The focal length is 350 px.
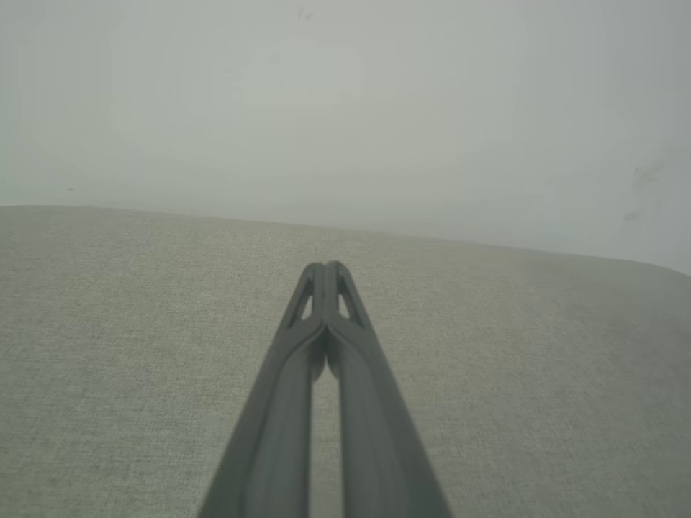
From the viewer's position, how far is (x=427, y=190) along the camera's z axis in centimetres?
66.8

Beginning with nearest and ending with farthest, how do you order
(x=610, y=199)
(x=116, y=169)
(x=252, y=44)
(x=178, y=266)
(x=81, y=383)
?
(x=81, y=383)
(x=178, y=266)
(x=252, y=44)
(x=116, y=169)
(x=610, y=199)

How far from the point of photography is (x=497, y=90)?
587mm

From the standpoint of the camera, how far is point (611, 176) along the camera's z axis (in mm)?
700

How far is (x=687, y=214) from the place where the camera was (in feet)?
2.551

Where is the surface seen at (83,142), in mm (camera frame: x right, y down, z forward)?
(-433, -193, 563)

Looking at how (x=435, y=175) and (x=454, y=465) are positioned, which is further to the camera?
(x=435, y=175)

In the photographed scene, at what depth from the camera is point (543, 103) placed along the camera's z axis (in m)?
0.609

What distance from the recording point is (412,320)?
1.048 feet

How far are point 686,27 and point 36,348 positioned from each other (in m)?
0.975

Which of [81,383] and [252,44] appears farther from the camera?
[252,44]

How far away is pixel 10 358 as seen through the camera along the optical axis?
22.1 centimetres

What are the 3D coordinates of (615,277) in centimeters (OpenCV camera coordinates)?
(37.3, 2.5, 48.7)

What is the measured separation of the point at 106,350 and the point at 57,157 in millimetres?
520

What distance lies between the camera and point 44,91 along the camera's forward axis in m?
0.515

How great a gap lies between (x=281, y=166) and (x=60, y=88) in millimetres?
357

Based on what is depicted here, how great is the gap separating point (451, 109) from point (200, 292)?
50.8 centimetres

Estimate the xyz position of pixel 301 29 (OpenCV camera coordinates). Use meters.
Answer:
(-0.065, -0.343, 0.510)

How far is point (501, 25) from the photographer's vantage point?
21.11 inches

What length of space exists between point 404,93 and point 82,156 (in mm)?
550

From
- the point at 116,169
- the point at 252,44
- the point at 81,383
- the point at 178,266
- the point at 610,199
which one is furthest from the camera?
the point at 610,199

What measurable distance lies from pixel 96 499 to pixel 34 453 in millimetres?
46

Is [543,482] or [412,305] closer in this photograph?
[543,482]
